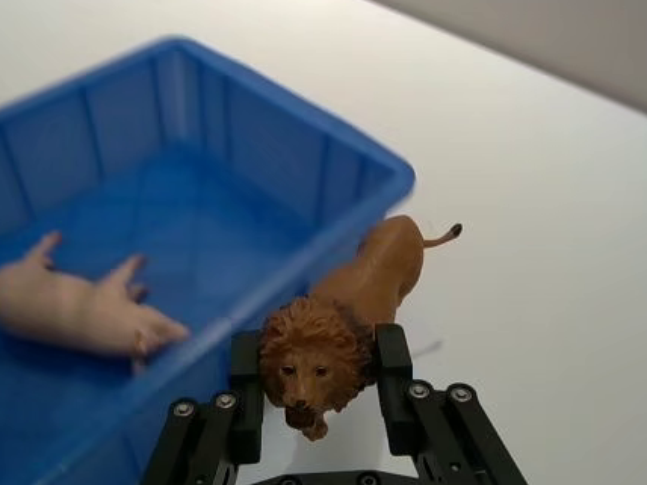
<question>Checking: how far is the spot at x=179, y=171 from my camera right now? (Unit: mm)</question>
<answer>About 364 mm.</answer>
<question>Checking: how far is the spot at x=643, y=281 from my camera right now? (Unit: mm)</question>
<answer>About 342 mm.</answer>
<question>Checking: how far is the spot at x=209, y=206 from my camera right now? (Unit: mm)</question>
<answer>About 348 mm.</answer>
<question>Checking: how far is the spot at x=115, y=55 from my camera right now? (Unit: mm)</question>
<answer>About 453 mm.</answer>
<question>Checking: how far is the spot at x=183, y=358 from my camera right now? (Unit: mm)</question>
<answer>About 203 mm.</answer>
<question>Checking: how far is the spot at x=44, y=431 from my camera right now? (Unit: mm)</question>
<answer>About 255 mm.</answer>
